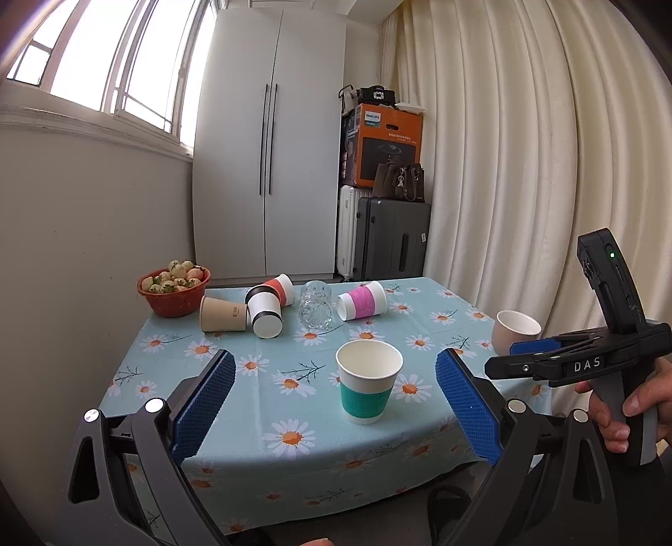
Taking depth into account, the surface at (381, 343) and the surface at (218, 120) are 173.8 cm apart.
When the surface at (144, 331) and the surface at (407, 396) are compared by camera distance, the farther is the surface at (144, 331).
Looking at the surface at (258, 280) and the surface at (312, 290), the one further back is the surface at (258, 280).
